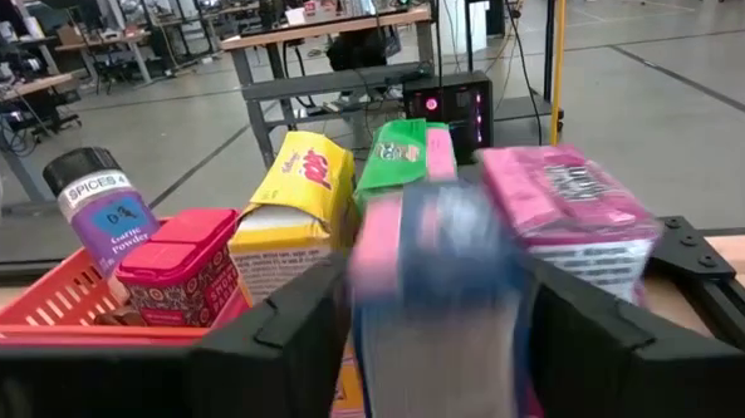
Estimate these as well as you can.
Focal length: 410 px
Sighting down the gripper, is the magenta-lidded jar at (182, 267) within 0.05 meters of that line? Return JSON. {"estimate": false}
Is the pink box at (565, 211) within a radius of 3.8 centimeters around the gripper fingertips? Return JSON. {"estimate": false}
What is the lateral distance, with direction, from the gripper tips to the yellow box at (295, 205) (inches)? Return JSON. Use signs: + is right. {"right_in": -1.6}
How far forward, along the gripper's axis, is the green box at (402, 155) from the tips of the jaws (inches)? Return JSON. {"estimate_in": 3.3}
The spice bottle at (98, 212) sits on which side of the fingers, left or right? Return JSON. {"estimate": "left"}
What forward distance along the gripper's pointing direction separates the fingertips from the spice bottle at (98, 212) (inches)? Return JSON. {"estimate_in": 5.7}
